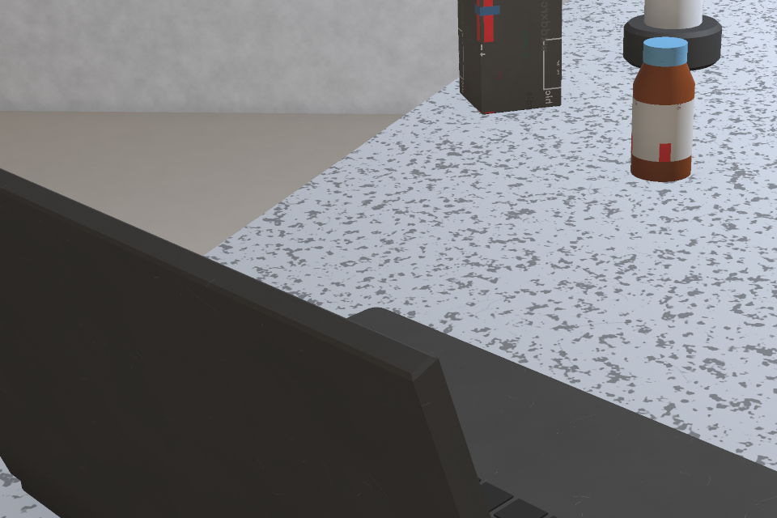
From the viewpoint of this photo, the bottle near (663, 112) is 0.939 m away.
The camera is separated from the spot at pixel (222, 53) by 3.531 m.
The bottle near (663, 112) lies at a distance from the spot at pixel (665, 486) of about 0.411 m.
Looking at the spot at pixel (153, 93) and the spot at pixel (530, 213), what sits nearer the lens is the spot at pixel (530, 213).
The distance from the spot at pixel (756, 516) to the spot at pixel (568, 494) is 0.078 m.
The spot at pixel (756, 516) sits 0.563 m from the camera.
